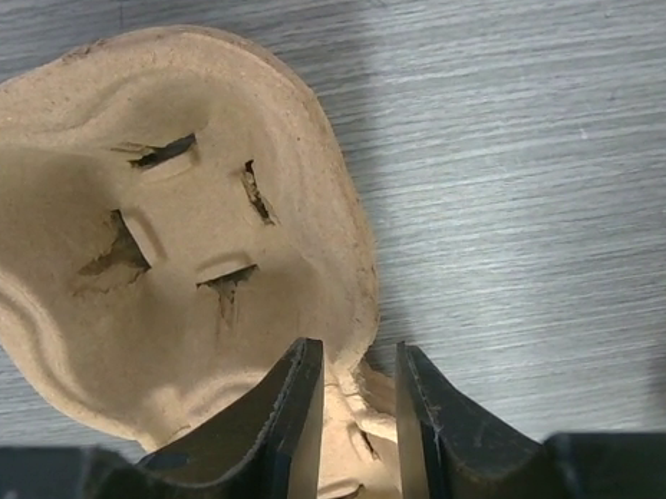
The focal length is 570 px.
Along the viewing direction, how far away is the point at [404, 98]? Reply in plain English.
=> From the viewpoint of this photo, the point at [404, 98] is 7.4 in away.
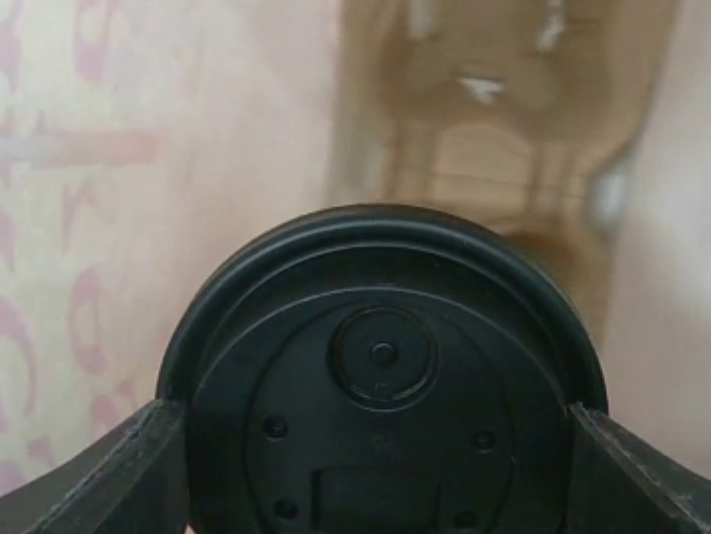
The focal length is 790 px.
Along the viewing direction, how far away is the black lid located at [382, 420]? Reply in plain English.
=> From the viewpoint of this photo, the black lid located at [382, 420] is 5.5 in away.
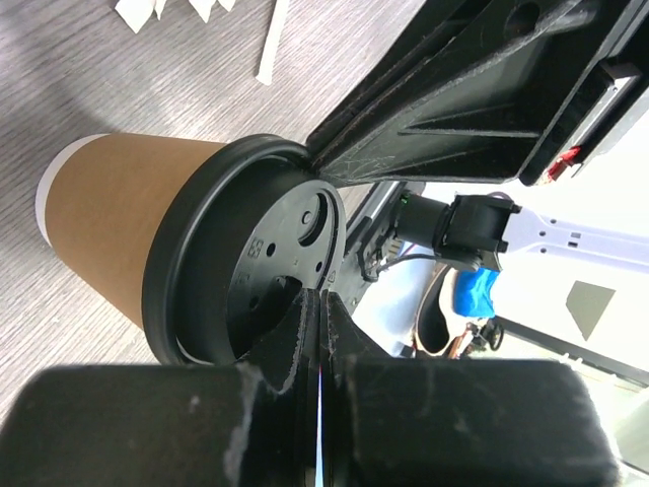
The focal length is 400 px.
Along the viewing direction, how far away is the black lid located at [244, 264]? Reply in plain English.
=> From the viewpoint of this photo, the black lid located at [244, 264] is 4.1 in away.
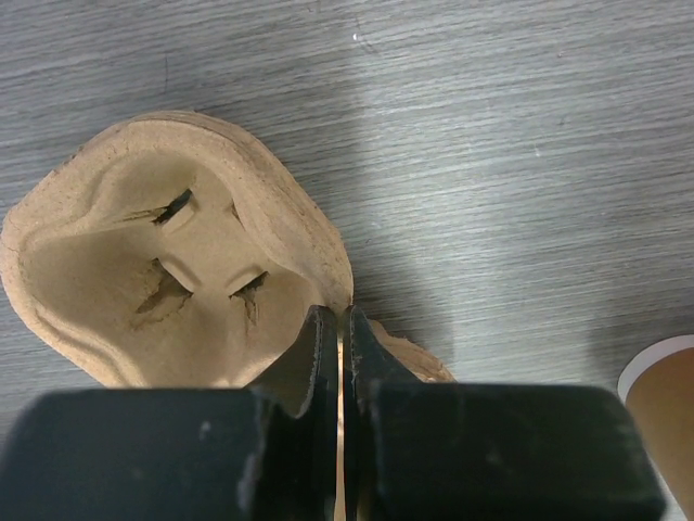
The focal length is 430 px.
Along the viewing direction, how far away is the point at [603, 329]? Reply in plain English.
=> From the viewpoint of this photo, the point at [603, 329] is 8.9 in away.
